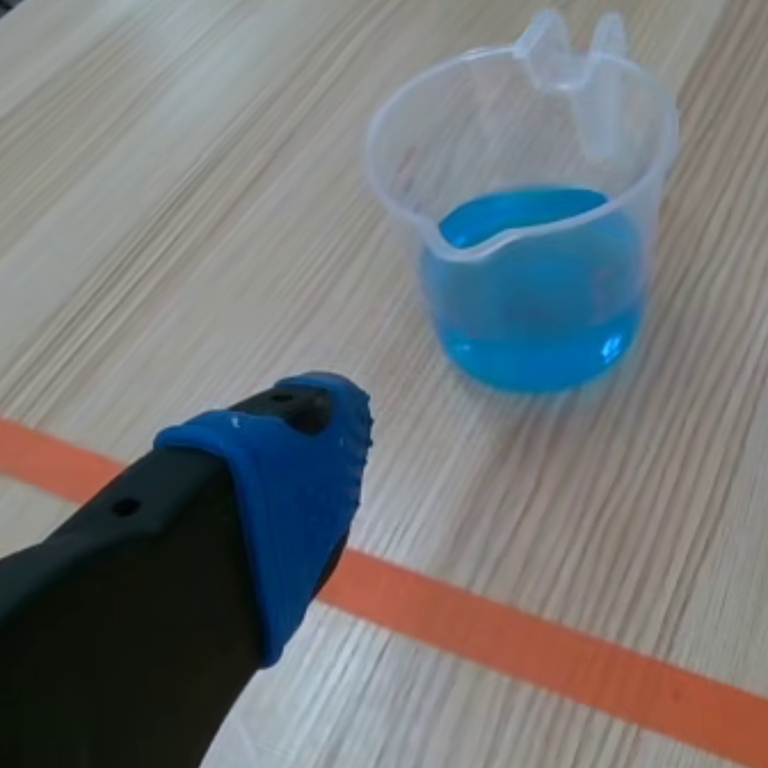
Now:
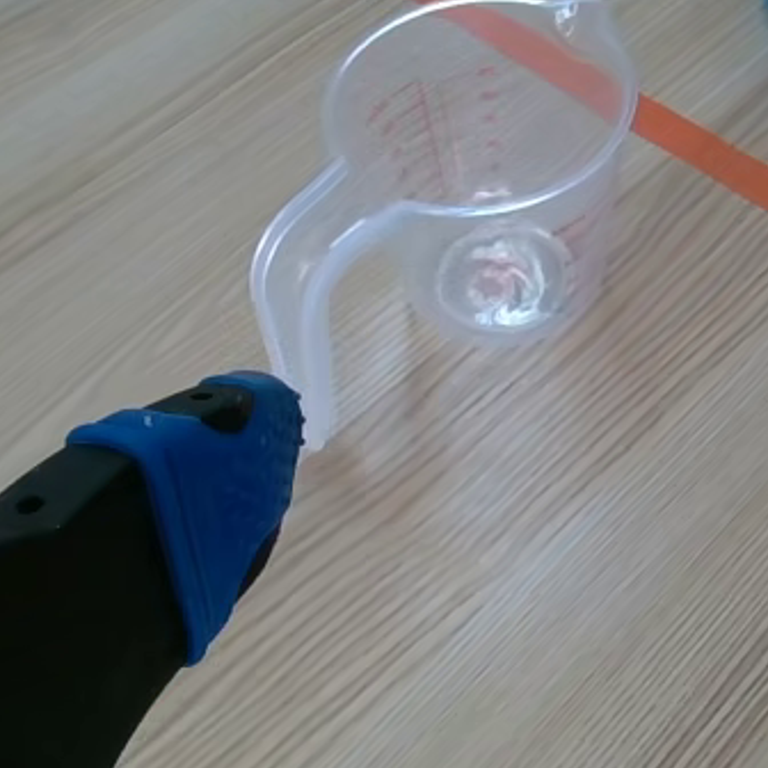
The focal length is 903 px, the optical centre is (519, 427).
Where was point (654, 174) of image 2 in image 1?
[376, 669]
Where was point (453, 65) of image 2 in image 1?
hidden
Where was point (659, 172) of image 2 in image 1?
[381, 663]
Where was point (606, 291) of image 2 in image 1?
out of view
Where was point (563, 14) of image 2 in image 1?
hidden
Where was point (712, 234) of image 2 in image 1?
[475, 747]
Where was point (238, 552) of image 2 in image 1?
on the gripper
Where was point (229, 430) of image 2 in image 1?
on the gripper
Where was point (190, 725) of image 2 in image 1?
out of view
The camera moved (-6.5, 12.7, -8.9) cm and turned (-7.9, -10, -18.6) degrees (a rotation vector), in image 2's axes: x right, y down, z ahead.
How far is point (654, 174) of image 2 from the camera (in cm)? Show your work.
In image 1: (376, 669)
Lens distortion: small
With the camera's turn undone = (376, 669) rotated by (7.9, 10, 18.6) degrees = (487, 508)
Parallax in y = 508 - 174 = 334 px
Pixels from centre = 508 - 427 = 81 px
Depth = (focal length * move down - pixels from centre * move ahead) / parallax = (903 * 12.7 - 81 * (-8.9)) / 334 = (11468.1 - (-720.9)) / 334 = 12189 / 334 = 36.5 cm
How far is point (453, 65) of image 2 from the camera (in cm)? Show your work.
In image 1: hidden, so can't triangulate
Depth by eye: about 30.2 cm
